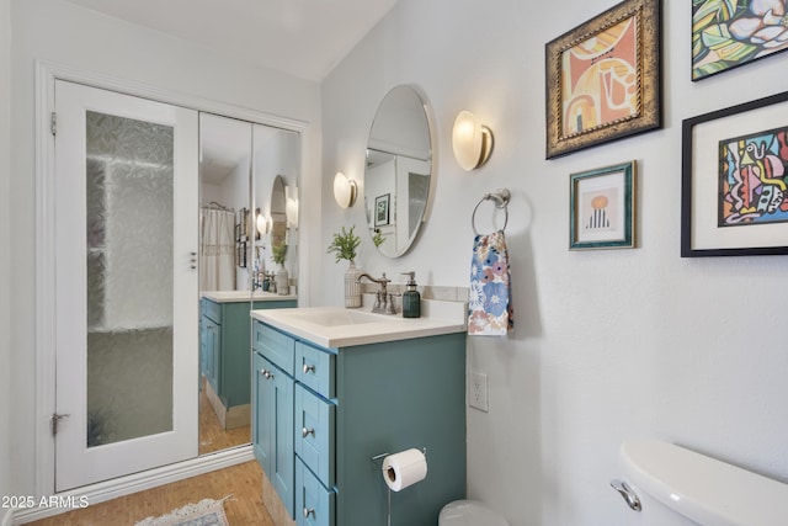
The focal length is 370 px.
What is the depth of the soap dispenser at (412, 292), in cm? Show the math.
Edges: (411, 271), (411, 318)
True span ≈ 20.9 cm
Apparent span = 318 − 271 = 47 px
Depth = focal length × true span ÷ apparent span = 370 × 20.9 ÷ 47 = 164.5 cm
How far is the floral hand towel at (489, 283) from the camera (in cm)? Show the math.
Edges: (490, 233), (489, 336)
True span ≈ 36.1 cm
Apparent span = √((490 − 489)² + (336 − 233)²) = 103 px
Depth = focal length × true span ÷ apparent span = 370 × 36.1 ÷ 103 = 129.7 cm
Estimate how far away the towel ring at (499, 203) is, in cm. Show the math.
Edges: (503, 188), (503, 231)
True span ≈ 15.9 cm
Apparent span = 231 − 188 = 43 px
Depth = focal length × true span ÷ apparent span = 370 × 15.9 ÷ 43 = 136.8 cm
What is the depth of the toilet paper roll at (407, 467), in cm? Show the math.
Edges: (383, 477), (427, 463)
True span ≈ 14.5 cm
Apparent span = √((427 − 383)² + (477 − 463)²) = 46 px
Depth = focal length × true span ÷ apparent span = 370 × 14.5 ÷ 46 = 116.6 cm
